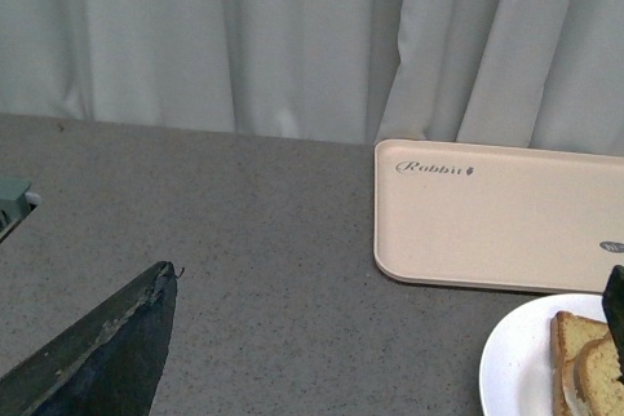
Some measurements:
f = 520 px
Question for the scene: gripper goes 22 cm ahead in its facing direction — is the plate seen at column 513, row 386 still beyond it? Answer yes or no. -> No.
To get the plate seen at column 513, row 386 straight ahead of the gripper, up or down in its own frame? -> Down.
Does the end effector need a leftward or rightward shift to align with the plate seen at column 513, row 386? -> Right.
